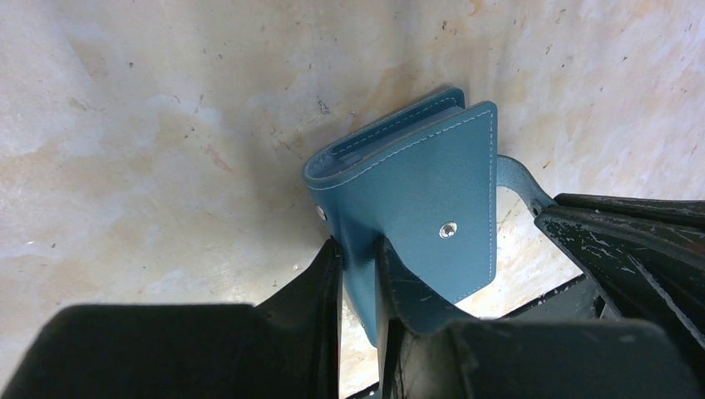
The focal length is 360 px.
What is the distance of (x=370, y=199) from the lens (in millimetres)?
129

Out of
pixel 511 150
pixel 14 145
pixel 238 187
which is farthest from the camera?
pixel 511 150

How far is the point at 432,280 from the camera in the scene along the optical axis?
17.1 centimetres

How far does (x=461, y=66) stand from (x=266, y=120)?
0.263 ft

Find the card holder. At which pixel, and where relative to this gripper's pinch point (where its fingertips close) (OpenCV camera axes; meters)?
(416, 191), offset (0.022, -0.022, -0.011)

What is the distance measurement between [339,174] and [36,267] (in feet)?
0.31

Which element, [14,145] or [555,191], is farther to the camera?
[555,191]

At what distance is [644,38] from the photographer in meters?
0.19

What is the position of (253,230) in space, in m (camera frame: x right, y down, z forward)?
(-0.039, 0.012, 0.134)

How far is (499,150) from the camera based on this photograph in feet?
0.58

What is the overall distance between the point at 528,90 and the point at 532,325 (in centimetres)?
15.9

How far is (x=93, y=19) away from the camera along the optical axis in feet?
0.28

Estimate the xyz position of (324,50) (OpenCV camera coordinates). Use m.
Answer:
(-0.011, -0.048, 0.115)

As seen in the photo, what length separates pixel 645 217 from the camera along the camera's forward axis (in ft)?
0.40

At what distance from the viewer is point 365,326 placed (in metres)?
0.17

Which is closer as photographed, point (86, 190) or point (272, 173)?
point (86, 190)

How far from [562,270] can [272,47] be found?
0.26 m

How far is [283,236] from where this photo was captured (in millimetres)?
141
